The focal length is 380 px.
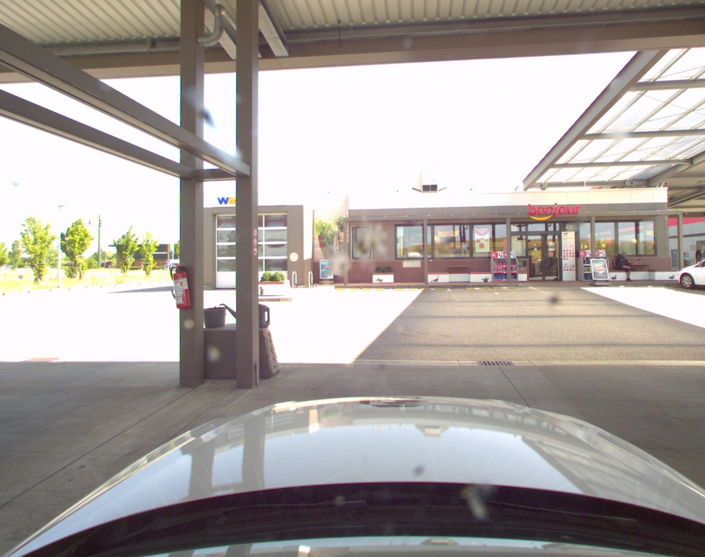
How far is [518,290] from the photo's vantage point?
573 inches

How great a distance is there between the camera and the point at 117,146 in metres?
3.45

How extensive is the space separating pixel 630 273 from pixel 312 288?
1436cm

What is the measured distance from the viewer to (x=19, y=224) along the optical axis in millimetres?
26679

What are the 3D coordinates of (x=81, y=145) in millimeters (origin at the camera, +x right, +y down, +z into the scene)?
(-2220, -1094, 3259)

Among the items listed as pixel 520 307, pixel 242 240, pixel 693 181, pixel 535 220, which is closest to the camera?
pixel 242 240

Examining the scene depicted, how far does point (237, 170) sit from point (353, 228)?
1481 cm

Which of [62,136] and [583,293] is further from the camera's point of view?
[583,293]

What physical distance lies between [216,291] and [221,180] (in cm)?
1340

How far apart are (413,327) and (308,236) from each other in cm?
1142

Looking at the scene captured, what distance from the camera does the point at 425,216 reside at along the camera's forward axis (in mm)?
16700

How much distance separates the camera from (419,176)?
68.0 feet

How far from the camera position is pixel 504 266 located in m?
17.4

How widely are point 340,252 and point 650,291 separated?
13.1 meters

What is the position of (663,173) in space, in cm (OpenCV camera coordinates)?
(1403, -464, 1556)

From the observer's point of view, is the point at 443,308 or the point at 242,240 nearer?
the point at 242,240

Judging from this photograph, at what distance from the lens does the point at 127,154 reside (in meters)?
3.55

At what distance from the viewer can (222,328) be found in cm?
507

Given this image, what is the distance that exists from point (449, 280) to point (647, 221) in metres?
10.9

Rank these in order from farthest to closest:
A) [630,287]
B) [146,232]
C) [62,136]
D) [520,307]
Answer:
[146,232] → [630,287] → [520,307] → [62,136]

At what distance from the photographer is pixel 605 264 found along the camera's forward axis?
50.3 feet

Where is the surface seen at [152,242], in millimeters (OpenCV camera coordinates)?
(-20305, -3774, 40548)
